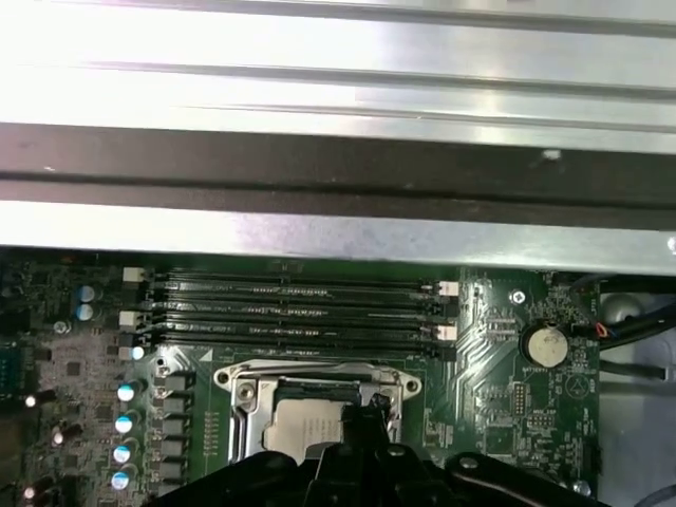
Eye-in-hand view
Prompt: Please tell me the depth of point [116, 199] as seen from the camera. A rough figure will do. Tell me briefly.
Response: It's 6 cm away.

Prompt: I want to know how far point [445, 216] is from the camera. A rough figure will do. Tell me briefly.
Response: Close to 6 cm.

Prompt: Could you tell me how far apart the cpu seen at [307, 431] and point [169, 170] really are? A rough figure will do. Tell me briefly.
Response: Estimated: 17 cm.

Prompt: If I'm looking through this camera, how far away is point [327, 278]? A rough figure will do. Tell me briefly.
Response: Roughly 21 cm.

